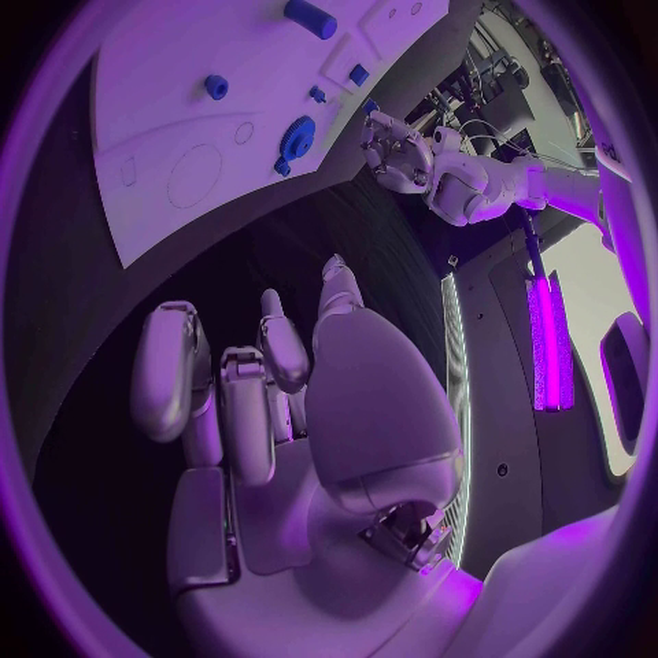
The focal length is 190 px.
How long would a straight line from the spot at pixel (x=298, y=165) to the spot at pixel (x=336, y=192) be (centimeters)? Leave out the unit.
118.3

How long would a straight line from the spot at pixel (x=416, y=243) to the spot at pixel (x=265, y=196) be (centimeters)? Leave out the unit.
261.0

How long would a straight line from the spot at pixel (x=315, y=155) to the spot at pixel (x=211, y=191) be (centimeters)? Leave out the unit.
23.3

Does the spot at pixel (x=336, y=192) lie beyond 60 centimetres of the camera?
Yes.

